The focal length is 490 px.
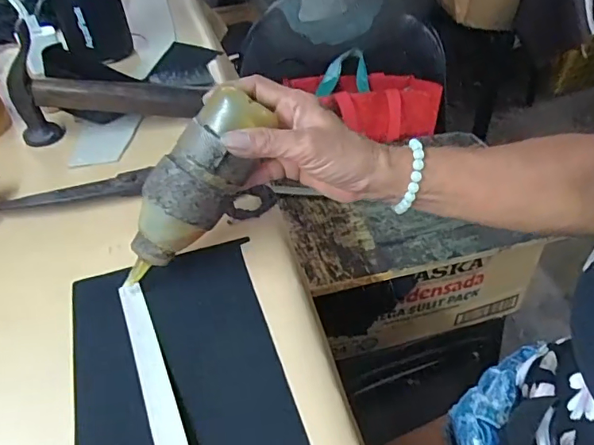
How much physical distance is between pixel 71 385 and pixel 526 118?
2.222 meters

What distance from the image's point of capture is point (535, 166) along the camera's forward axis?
0.325 meters

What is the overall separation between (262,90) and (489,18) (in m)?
1.586

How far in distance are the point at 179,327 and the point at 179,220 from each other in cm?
6.8

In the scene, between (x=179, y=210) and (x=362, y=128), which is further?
(x=362, y=128)

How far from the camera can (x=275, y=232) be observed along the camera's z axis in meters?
0.383

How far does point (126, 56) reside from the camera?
1.953ft

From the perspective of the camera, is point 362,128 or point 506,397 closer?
point 506,397

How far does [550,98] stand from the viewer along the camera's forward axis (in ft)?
6.735

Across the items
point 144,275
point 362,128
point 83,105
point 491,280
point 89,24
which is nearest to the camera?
point 144,275

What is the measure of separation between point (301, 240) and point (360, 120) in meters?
0.278

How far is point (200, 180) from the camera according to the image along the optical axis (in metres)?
0.314

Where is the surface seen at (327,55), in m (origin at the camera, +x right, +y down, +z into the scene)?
(0.054, -0.282, 0.802)

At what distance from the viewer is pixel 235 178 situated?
326mm

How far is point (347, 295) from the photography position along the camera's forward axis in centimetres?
52.9

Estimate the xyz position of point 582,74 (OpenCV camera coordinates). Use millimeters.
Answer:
(1241, -642, 1955)

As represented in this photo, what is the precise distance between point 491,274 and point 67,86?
552mm

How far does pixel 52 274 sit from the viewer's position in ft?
1.220

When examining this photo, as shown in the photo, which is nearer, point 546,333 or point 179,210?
point 179,210

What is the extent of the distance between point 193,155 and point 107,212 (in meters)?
0.133

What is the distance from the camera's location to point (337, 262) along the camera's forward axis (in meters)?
0.543

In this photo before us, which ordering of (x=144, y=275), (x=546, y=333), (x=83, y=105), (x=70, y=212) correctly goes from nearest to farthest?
(x=144, y=275) < (x=70, y=212) < (x=83, y=105) < (x=546, y=333)

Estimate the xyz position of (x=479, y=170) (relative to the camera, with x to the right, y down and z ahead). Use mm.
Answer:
(130, -37, 332)
